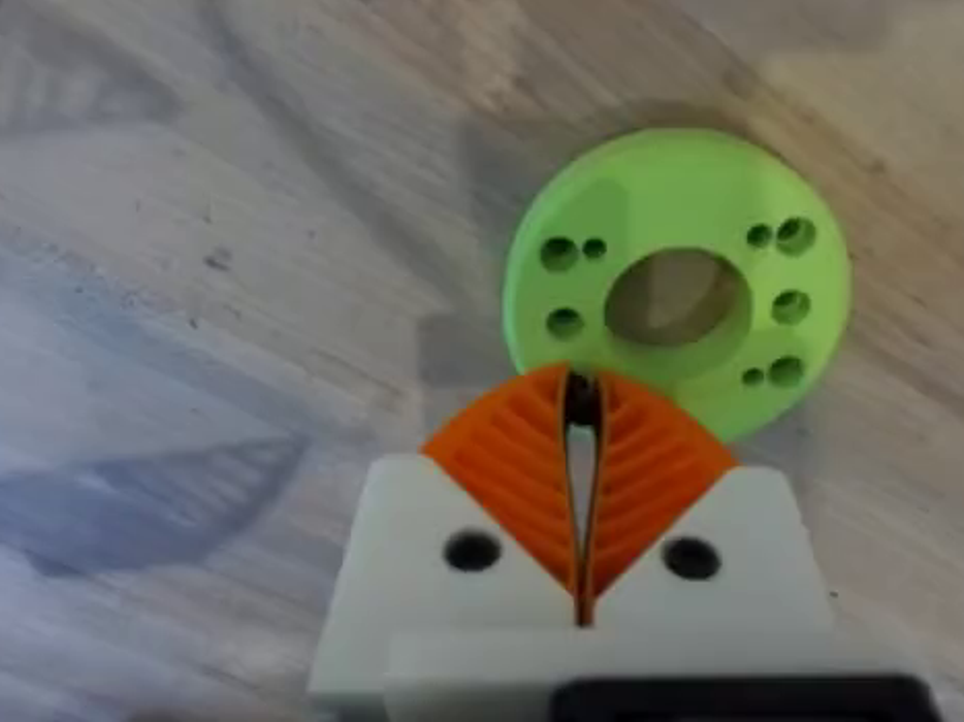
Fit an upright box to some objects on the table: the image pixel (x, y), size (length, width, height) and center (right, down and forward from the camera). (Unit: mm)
green plastic ring: [628, 199], [86, 70, 22], [52, -23, 189] mm

